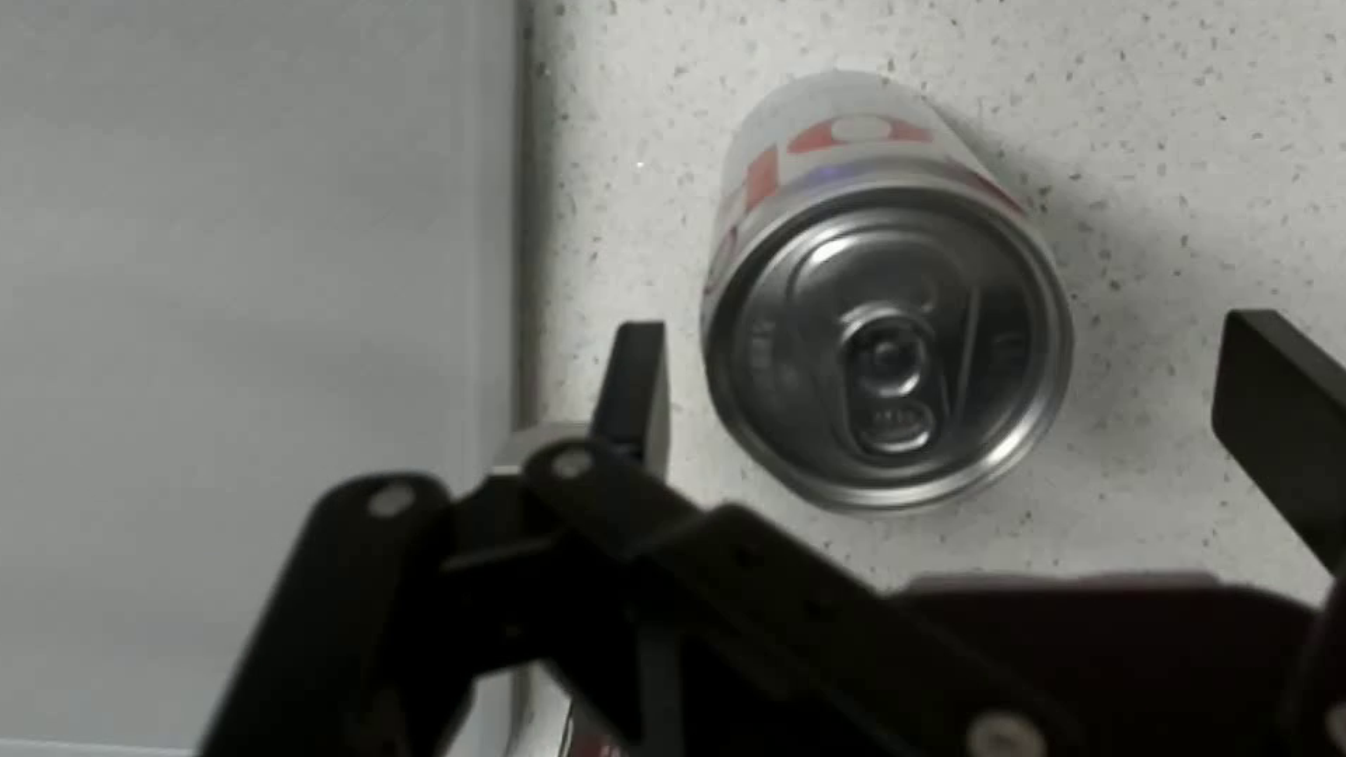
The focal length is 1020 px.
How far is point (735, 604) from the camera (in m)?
0.084
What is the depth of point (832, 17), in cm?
23.7
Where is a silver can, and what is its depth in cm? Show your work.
Position in the image: (888, 320)
Endpoints: (728, 429), (997, 184)
Span in the image = sqrt((997 - 728)^2 + (429 - 184)^2) = 364 px
True span ≈ 5.4 cm
Distance from the camera = focal length * true span / span in the image = 1020 * 5.4 / 364 = 15.1 cm
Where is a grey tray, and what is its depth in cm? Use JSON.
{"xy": [184, 9], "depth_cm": 23.5}
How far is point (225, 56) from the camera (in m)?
0.239
